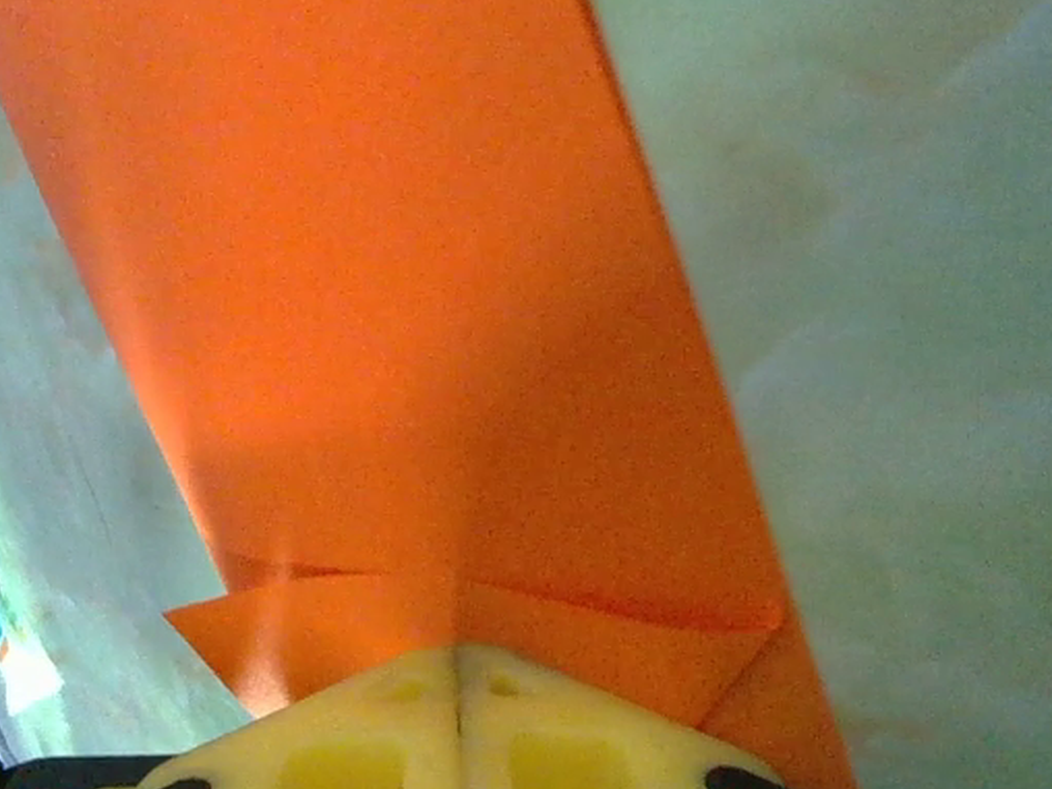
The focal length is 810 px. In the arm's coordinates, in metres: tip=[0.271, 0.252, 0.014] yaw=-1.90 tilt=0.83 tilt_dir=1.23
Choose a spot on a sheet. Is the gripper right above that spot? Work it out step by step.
Sheet: at (375, 286)
Going straight down, the gripper lands at: (472, 674)
Gap right in the image ≈ -0.012 m
Gap up in the image ≈ 0.044 m
Image right, in the arm's axes = (cos(yaw), sin(yaw)) = (cos(-1.90), sin(-1.90)) = (-0.323, -0.946)
Image up, in the arm's axes = (-sin(yaw), cos(yaw)) = (0.946, -0.323)
Move = gap right · image right + gap up · image up = -0.012 · (-0.323, -0.946) + 0.044 · (0.946, -0.323) = (0.045, -0.003) m
Goal = tip + move = (0.271, 0.252) + (0.045, -0.003) = (0.316, 0.249) m
Length of the move = √(0.045² + (-0.003)²) = 0.045 m
Lined up (within 0.02 m)? 0.045 ≥ 0.02, so no
